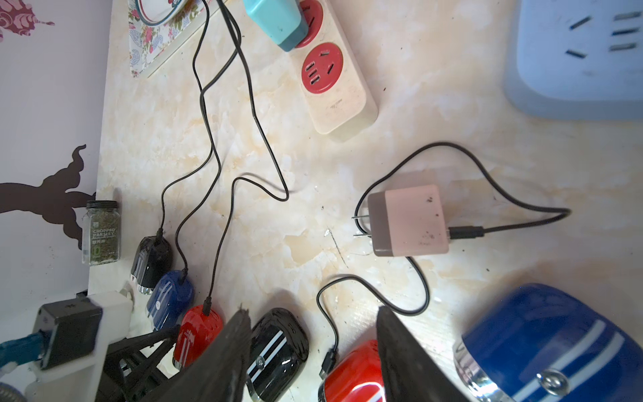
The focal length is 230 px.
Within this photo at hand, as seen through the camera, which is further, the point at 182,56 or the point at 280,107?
the point at 182,56

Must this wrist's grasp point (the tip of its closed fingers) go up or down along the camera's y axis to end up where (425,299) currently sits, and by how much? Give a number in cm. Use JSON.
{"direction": "down", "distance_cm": 2.1}

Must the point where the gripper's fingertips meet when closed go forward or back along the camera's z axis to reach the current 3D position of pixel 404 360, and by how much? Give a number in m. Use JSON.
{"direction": "back", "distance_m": 0.022}

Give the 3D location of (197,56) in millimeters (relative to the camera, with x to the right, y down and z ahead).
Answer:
(-166, -183, 323)

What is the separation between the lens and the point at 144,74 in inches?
15.35

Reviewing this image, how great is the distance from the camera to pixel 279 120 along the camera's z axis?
0.785 ft

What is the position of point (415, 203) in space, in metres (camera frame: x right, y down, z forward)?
(0.065, 0.006, 0.143)

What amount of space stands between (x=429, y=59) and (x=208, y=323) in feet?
1.046

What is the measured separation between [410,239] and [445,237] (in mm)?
20

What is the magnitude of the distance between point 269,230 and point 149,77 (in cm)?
36.6

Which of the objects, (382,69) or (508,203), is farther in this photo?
(382,69)

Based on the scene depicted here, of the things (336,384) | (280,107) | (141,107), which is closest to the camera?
(336,384)

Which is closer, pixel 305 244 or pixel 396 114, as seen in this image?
pixel 396 114

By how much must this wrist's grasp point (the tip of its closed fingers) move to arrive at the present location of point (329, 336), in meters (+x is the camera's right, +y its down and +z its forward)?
(0.014, 0.067, 0.104)

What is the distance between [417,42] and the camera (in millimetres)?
173

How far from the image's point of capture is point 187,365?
0.804ft

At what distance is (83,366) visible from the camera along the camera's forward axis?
0.537 feet

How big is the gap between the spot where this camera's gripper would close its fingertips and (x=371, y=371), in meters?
0.092

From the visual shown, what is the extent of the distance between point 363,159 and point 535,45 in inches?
4.43

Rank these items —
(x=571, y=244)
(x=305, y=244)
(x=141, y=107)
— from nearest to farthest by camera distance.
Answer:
(x=571, y=244)
(x=305, y=244)
(x=141, y=107)

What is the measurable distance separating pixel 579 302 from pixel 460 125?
0.357 ft

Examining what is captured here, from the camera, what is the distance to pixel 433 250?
13.7cm

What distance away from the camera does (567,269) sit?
127 mm

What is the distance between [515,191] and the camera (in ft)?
0.458

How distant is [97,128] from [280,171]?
0.590m

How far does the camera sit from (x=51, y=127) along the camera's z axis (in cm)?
48.4

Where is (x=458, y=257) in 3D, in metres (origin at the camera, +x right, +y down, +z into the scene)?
(0.099, 0.041, 0.153)
